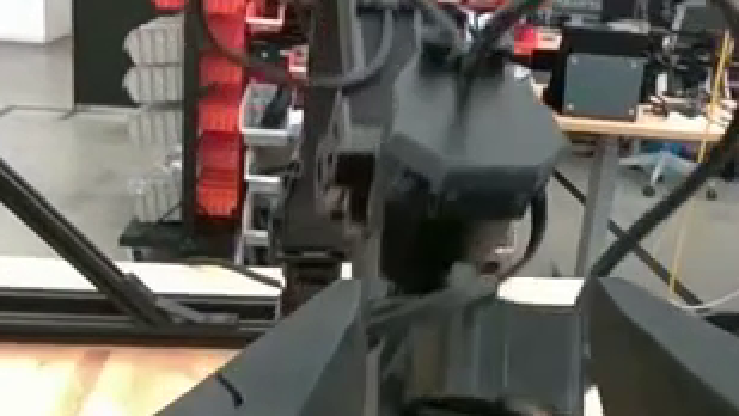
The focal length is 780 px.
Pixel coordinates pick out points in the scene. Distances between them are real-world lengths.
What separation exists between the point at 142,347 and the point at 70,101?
4.436 meters

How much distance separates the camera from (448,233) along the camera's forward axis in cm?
28.2

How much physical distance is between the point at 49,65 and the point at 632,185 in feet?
12.670

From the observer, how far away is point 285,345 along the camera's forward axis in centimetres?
8.2

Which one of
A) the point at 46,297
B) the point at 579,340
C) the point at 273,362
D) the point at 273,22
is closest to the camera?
the point at 273,362

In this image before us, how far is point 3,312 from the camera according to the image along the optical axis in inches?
28.07

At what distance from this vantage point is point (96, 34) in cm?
463.0

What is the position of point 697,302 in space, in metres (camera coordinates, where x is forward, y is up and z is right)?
(3.007, -0.373, 1.301)

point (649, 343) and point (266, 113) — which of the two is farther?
point (266, 113)

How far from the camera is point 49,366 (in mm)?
664

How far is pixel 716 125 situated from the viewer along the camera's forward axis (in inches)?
94.48

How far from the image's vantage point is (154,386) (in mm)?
647

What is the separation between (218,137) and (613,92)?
1.369 m

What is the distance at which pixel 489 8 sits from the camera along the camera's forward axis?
88.80 inches

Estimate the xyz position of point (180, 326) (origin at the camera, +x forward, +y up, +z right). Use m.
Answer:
(0.707, -0.106, -0.169)

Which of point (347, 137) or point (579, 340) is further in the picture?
point (347, 137)

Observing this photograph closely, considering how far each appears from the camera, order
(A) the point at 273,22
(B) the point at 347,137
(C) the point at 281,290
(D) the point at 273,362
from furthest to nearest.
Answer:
1. (A) the point at 273,22
2. (C) the point at 281,290
3. (B) the point at 347,137
4. (D) the point at 273,362

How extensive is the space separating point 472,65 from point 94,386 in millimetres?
484

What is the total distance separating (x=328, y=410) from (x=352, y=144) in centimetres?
26.2

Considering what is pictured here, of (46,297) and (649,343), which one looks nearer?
(649,343)

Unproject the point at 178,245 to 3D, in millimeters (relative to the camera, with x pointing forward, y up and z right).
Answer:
(2858, -133, -696)

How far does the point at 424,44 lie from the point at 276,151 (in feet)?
7.060

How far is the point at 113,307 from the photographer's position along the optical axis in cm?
73.2
